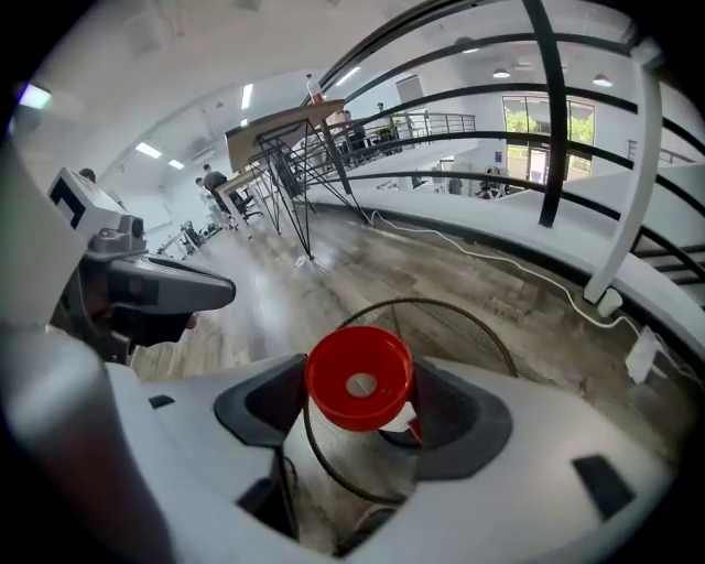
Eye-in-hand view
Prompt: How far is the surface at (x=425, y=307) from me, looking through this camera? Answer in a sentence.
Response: The z-distance from the camera to the surface at (x=425, y=307) is 50.9 cm.

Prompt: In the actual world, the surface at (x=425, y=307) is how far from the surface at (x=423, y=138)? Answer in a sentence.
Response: Measured point to point, the surface at (x=425, y=307) and the surface at (x=423, y=138) are 77.3 cm apart.

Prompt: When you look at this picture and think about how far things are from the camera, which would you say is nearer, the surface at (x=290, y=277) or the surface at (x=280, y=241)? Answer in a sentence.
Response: Of the surface at (x=290, y=277) and the surface at (x=280, y=241), the shallower in depth is the surface at (x=290, y=277).

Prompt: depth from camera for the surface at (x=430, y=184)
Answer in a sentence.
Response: From the look of it, the surface at (x=430, y=184) is 497.7 cm from the camera.

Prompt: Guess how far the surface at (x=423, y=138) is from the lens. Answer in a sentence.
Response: The distance from the camera to the surface at (x=423, y=138) is 62.5 cm.

